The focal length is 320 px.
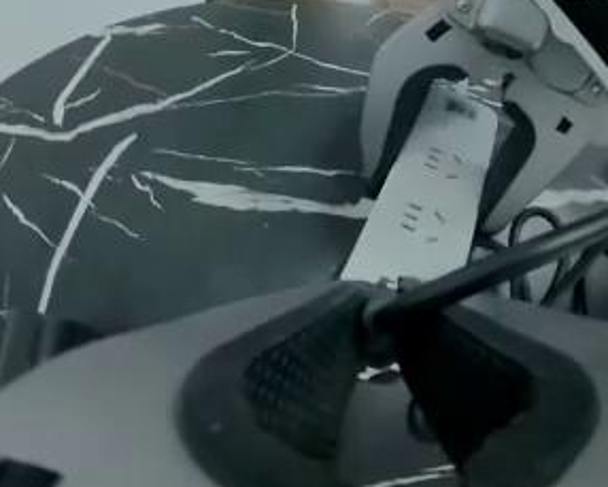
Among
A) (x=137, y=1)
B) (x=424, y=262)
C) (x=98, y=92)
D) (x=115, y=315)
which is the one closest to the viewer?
(x=424, y=262)

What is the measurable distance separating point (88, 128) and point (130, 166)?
5.4 centimetres

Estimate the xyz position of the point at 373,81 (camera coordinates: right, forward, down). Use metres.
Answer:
(0.033, 0.141, -0.078)

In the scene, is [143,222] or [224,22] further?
[224,22]

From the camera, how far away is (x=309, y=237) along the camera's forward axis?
0.19 meters

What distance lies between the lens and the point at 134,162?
0.665 ft

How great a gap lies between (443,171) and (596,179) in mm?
167

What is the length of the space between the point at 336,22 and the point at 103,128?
8.52 inches

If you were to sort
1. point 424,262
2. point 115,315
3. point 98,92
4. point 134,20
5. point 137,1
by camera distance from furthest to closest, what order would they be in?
point 137,1 > point 134,20 > point 98,92 > point 115,315 > point 424,262

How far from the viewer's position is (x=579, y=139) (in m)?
0.11

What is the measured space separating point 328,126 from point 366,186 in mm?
52

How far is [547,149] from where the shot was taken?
0.387ft

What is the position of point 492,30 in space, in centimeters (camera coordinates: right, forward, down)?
(6.1, 7.7, -6.7)

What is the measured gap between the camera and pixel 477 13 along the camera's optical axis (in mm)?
86

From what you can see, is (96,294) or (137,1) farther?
(137,1)

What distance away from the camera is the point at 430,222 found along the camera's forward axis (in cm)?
15.9

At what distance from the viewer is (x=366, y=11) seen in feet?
0.82

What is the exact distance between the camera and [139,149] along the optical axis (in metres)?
0.20

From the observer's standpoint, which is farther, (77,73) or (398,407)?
(77,73)

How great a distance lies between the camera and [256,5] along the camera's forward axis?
0.822 ft

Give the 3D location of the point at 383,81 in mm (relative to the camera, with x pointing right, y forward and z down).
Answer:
(38, 138, -77)

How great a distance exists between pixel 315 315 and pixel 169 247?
0.12m

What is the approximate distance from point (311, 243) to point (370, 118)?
3.08 inches
